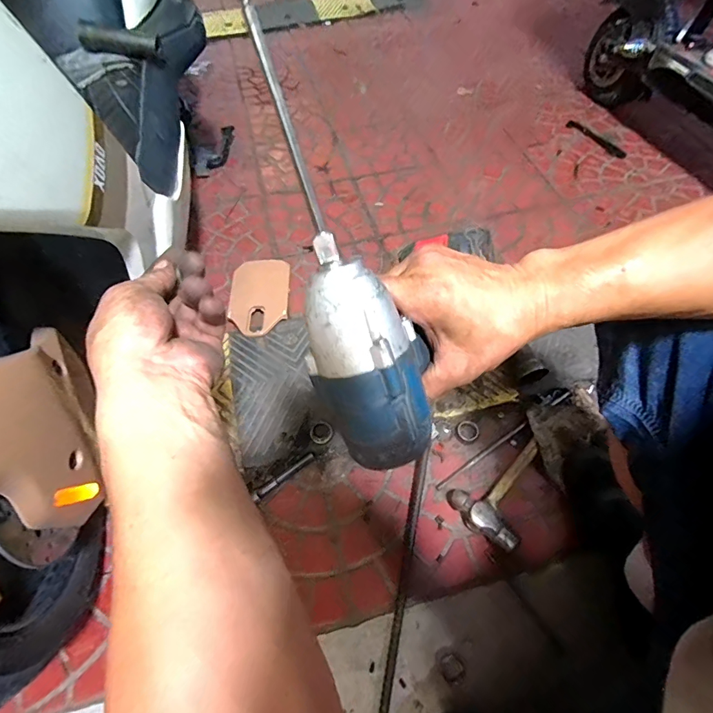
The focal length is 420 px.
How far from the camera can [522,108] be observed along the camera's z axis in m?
1.339

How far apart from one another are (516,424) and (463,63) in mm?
1436

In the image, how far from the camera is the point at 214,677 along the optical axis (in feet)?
0.557

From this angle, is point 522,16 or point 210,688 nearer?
point 210,688

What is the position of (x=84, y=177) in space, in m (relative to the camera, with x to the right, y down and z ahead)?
(-0.252, -0.166, 0.385)

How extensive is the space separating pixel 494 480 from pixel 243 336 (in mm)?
539

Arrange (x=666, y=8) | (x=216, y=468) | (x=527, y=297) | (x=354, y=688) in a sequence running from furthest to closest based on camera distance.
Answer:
(x=666, y=8), (x=354, y=688), (x=527, y=297), (x=216, y=468)

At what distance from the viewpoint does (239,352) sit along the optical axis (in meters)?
0.809

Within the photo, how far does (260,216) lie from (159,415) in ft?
3.123

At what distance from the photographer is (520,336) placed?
287mm

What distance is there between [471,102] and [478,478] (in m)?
1.231

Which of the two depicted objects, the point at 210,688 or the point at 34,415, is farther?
the point at 34,415

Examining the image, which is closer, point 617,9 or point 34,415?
point 34,415

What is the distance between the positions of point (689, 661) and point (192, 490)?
0.334 meters

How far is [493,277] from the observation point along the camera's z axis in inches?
11.46

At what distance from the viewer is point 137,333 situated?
25.9cm

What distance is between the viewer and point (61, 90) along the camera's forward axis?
1.170 ft

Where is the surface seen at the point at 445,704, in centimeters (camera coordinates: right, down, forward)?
(11.4, 44.2, 52.7)

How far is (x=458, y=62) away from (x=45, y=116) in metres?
1.610

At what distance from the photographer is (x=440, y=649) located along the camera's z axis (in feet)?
1.829

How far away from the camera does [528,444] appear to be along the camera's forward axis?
0.688 meters

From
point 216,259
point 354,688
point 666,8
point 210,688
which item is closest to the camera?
point 210,688

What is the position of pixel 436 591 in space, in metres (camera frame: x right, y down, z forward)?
(0.114, 0.335, 0.592)
